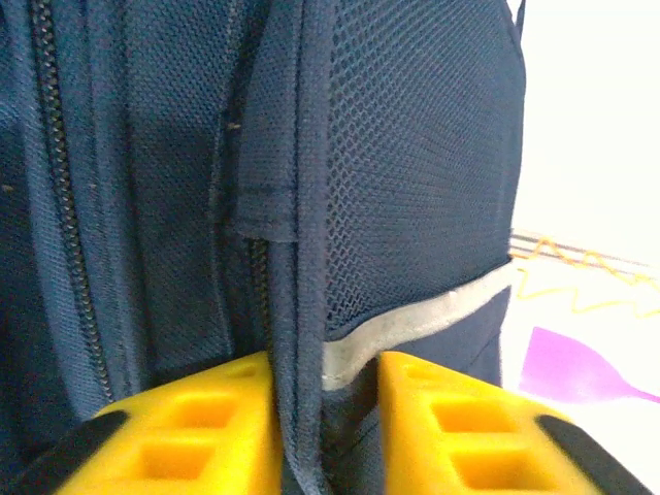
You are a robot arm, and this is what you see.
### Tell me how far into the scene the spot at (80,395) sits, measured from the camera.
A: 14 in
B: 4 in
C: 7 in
B

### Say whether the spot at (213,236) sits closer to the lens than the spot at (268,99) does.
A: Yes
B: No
B

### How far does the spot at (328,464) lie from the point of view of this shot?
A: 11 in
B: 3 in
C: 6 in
B

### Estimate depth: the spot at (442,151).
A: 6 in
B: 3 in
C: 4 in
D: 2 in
C

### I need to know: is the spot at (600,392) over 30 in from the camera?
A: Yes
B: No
B

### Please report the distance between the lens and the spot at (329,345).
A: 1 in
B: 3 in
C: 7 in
B

